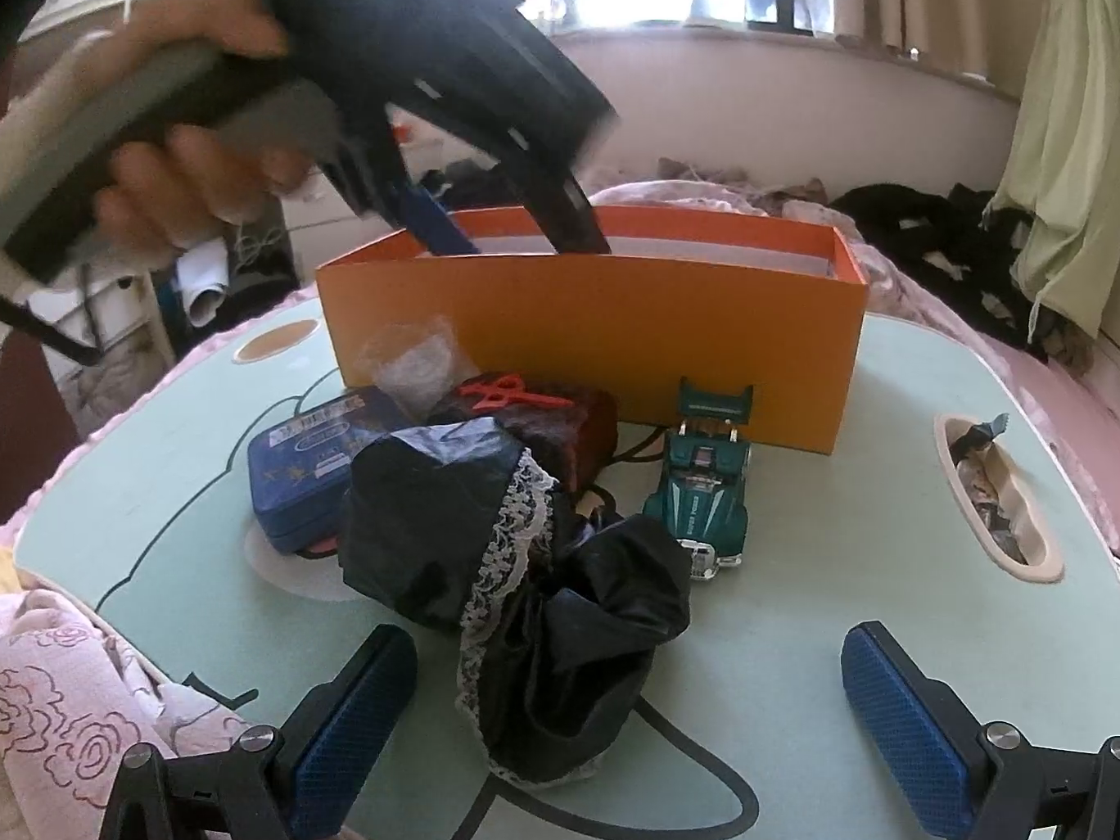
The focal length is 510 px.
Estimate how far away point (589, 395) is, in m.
0.16
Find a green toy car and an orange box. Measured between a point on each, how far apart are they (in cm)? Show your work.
Green toy car: pixel (699, 505), depth: about 13.4 cm
Orange box: pixel (644, 317), depth: about 16.6 cm
Difference in the image plane: about 6.4 cm
Depth difference = 16.6 - 13.4 = 3.2 cm
Straight-line distance = sqrt(difference in the image plane^2 + depth difference^2) = sqrt(6.4^2 + 3.2^2) = 7.2 cm
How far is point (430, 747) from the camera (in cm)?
9.6
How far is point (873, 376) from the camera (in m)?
0.24
